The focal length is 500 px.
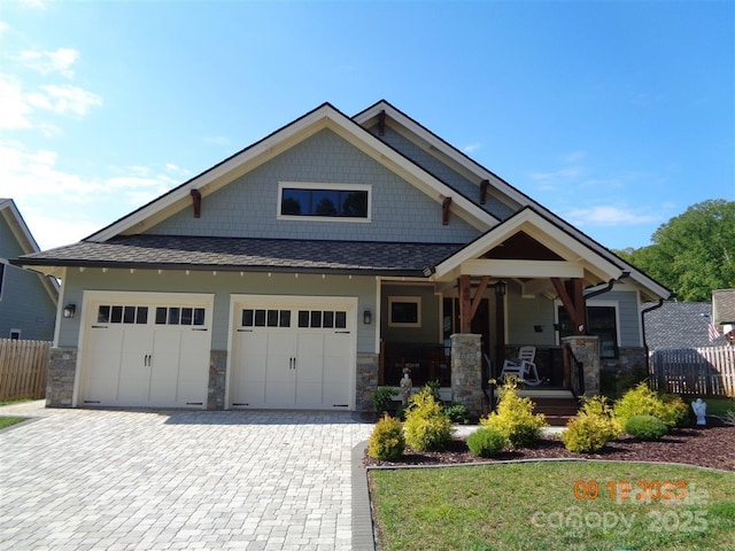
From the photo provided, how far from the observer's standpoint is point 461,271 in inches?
426

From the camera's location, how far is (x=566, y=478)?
6109mm

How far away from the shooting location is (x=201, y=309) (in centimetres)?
1230

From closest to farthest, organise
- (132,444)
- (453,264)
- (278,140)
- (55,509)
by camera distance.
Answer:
(55,509), (132,444), (453,264), (278,140)

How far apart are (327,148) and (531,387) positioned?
826 centimetres

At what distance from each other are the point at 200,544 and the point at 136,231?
10.8 m

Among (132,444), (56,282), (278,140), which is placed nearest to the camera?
(132,444)

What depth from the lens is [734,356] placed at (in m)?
16.5

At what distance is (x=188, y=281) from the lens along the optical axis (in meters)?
12.2

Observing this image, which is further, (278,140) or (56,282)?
(56,282)

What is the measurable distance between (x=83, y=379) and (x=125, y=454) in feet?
17.5

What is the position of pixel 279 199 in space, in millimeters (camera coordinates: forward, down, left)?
(13734, -2107, 2424)

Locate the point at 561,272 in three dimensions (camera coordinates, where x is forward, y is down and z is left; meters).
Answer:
(10.97, -0.06, -4.26)

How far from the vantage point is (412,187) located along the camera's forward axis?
1394 centimetres

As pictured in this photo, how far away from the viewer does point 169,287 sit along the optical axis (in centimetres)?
1213

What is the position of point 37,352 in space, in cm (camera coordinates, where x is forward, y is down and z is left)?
(1563, 243, 1037)

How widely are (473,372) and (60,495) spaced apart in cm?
753

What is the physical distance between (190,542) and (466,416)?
6718mm

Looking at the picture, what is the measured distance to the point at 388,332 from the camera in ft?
49.6

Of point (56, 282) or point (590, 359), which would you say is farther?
point (56, 282)

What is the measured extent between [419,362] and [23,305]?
57.7 feet

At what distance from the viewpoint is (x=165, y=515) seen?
510cm

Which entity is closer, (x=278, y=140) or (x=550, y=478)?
(x=550, y=478)
